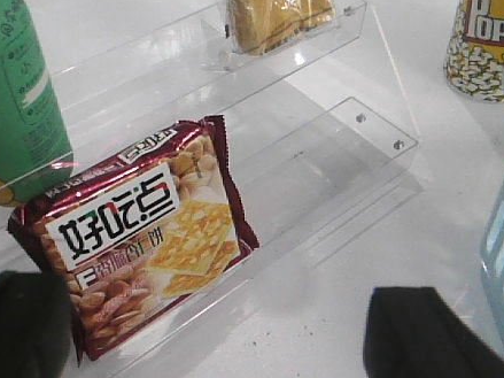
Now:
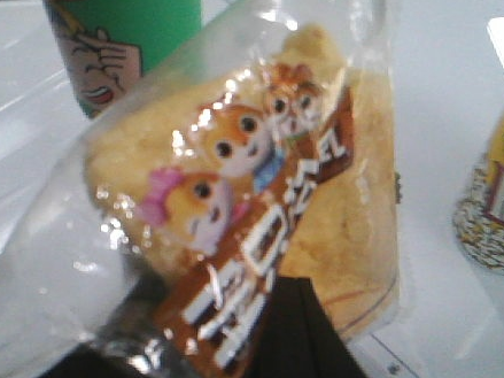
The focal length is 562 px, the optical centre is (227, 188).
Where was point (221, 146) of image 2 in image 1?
out of view
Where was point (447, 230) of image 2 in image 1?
[439, 75]
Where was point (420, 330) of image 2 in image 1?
[415, 133]
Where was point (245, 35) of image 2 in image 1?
out of view
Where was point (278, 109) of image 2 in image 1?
out of view
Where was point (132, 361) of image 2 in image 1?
out of view
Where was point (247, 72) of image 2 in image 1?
out of view
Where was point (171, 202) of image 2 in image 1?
out of view
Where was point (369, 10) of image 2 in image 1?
out of view
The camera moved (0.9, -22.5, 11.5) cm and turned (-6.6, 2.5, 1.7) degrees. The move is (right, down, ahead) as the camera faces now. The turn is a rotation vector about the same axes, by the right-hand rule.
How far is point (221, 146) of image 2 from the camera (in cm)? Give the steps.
Match in image 1: out of view, so can't triangulate
Depth: about 10.1 cm
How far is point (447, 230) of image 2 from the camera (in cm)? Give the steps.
Match in image 1: (439, 75)
Lens distortion: small
With the camera's turn undone = (439, 75) rotated by (6.6, -2.5, -1.7) degrees = (413, 2)
Disparity in y = 2 - 230 = -228 px
Pixels from centre = 2 - 188 = -186 px
Depth = (focal length * move down - pixels from centre * move ahead) / disparity = (562 * (-22.5) - (-186) * 11.5) / (-228) = (-12645 - (-2139)) / (-228) = -10506 / (-228) = 46.1 cm
